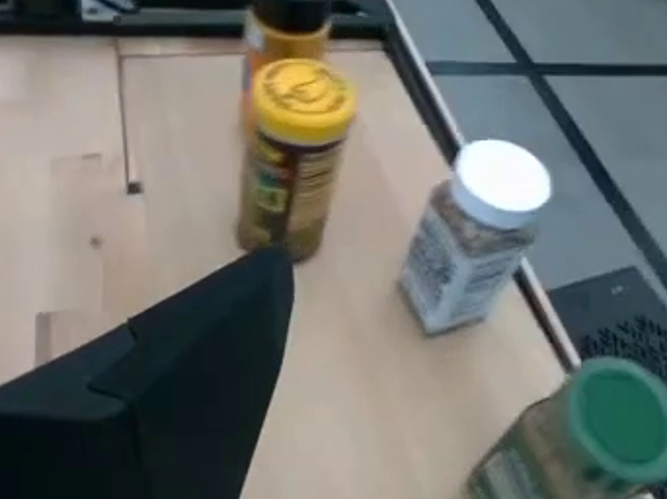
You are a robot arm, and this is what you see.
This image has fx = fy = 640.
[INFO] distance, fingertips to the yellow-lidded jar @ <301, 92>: 198 mm
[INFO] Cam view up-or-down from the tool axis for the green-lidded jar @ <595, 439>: down
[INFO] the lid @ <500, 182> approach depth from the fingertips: 169 mm
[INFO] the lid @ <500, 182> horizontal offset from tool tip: right by 21 mm
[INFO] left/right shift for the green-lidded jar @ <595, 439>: right by 45 mm
